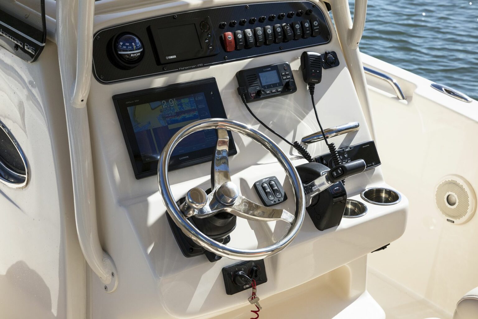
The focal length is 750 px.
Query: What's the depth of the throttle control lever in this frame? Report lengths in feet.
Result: I'd estimate 6.0 ft.
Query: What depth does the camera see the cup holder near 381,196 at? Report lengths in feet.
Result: It's roughly 7.1 ft from the lens.
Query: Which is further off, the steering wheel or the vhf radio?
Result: The vhf radio is further.
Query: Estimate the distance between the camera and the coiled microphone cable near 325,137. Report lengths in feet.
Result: 6.9 ft from the camera.
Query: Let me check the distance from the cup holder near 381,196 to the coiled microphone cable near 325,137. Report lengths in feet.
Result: roughly 0.8 ft
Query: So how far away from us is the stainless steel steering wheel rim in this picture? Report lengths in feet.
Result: I'd estimate 5.3 ft.
